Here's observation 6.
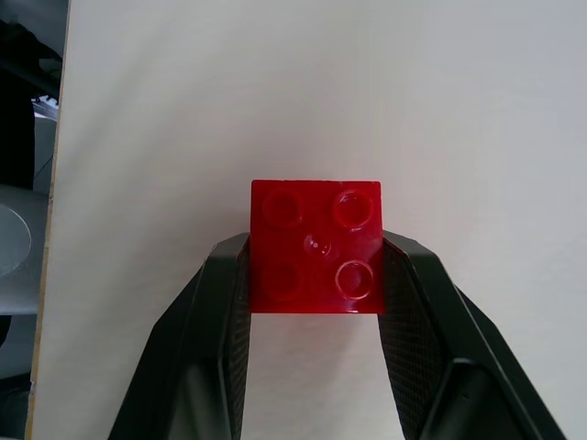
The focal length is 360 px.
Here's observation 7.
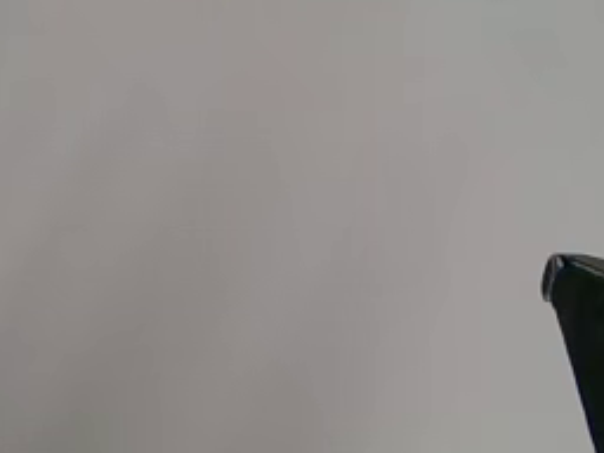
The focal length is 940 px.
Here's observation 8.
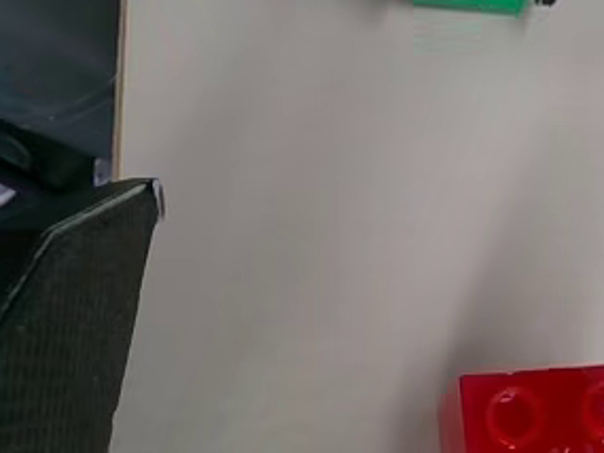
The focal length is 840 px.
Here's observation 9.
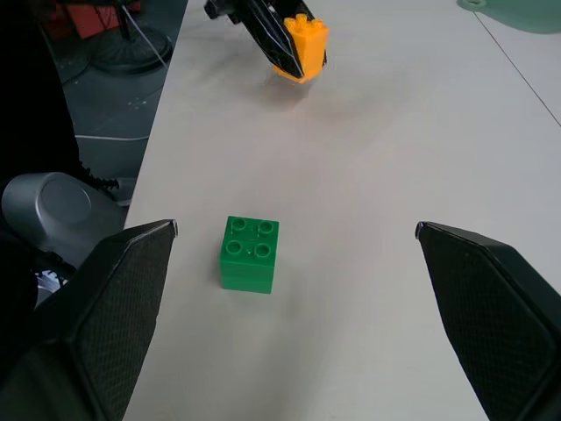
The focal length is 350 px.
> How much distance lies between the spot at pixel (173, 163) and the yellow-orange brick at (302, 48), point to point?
13.9cm
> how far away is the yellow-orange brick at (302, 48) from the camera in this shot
27.9cm
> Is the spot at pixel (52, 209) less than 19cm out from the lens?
no
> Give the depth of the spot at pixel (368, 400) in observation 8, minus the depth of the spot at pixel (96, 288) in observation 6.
5.1cm
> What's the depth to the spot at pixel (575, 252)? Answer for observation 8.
17.2cm
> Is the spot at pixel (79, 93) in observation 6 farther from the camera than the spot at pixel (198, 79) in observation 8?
no
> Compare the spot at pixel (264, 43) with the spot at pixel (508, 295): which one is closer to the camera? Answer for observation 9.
the spot at pixel (508, 295)
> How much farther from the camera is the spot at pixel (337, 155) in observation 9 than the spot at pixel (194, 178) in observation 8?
10.5cm
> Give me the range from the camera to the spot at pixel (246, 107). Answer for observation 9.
32.0cm
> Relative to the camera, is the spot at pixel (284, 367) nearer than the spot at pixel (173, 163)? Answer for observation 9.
yes
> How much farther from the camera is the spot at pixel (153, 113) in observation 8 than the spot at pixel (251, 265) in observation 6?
10.4cm
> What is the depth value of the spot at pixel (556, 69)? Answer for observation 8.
18.8cm
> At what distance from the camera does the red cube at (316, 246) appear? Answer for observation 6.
8.4cm
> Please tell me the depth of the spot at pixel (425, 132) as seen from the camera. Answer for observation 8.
18.4cm
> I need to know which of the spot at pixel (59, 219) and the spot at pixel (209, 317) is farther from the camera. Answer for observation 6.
the spot at pixel (59, 219)
